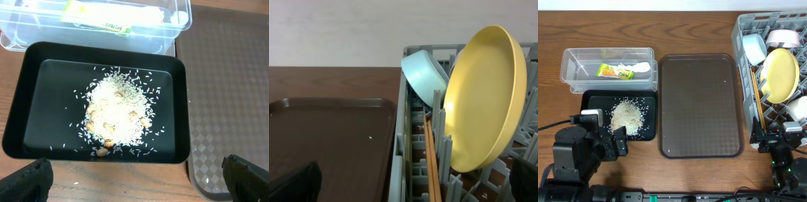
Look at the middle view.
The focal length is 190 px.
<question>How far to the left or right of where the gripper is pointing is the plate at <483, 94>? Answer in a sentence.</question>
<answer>Lining my fingers up with the plate at <483, 94> takes a sideways move of 0.096m to the right.</answer>
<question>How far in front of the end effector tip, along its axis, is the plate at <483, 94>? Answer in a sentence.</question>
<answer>The plate at <483, 94> lies ahead of the gripper tips, along the gripper axis, by 0.169m.</answer>
